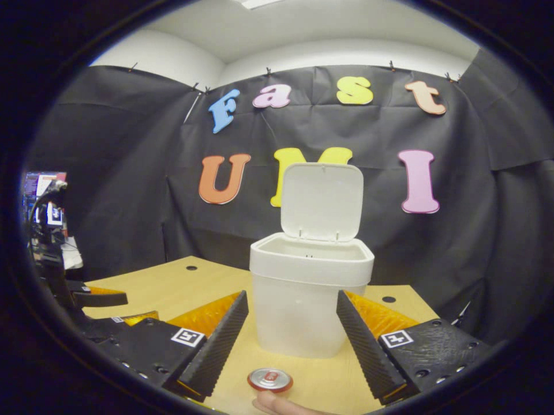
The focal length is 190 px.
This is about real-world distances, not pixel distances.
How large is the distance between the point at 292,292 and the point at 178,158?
1.200 metres

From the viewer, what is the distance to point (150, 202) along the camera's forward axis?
3.203ft

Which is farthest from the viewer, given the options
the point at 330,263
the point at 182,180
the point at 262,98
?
the point at 182,180

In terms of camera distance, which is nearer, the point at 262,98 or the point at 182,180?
the point at 262,98

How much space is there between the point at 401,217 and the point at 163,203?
4.356 feet

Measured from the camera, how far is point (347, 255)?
391 millimetres

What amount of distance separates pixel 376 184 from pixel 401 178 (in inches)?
4.48

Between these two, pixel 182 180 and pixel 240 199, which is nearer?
pixel 240 199

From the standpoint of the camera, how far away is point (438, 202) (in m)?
0.532

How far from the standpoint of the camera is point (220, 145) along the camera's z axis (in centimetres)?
99.6

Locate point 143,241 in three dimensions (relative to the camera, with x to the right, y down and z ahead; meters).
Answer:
(-0.858, 0.234, 0.934)

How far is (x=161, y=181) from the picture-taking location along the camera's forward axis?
1.032 meters

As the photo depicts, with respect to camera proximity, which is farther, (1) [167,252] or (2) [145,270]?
(1) [167,252]

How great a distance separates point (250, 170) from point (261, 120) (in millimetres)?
342

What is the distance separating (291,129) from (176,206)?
2.781 feet

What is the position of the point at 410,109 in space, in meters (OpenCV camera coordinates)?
(0.610, -0.543, 0.585)

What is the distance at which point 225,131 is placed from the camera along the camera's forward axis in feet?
3.266

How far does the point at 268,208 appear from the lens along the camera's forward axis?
0.851 meters

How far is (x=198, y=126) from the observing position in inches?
42.85

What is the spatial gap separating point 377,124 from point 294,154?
0.429m

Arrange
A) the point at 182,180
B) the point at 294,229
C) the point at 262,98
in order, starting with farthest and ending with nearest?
the point at 182,180
the point at 262,98
the point at 294,229

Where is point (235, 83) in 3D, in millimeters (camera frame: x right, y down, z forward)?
(-333, -1024, 1040)

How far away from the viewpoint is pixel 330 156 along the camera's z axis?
757mm
